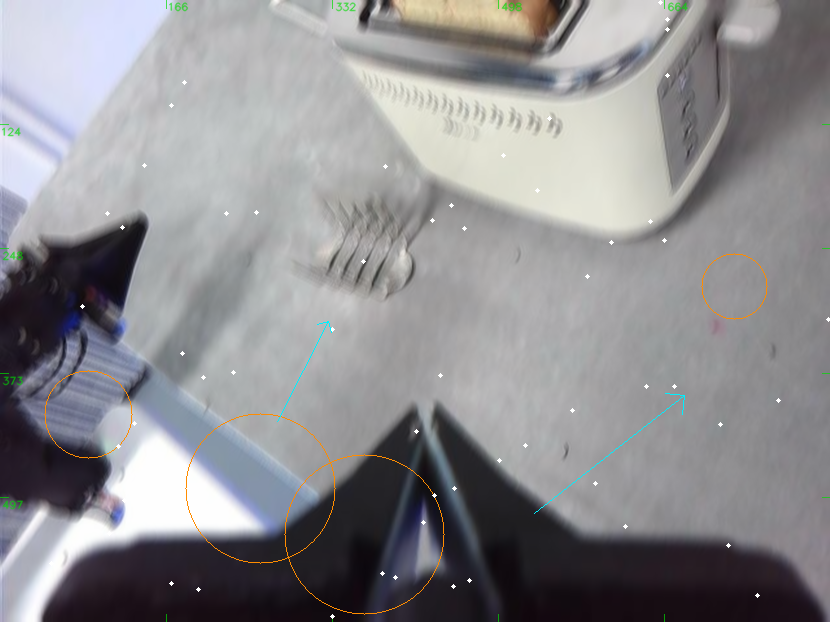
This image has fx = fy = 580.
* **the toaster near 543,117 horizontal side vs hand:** right
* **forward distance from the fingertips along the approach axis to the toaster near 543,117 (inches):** 9.6
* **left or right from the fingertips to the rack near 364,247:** left
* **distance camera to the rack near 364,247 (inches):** 21.6
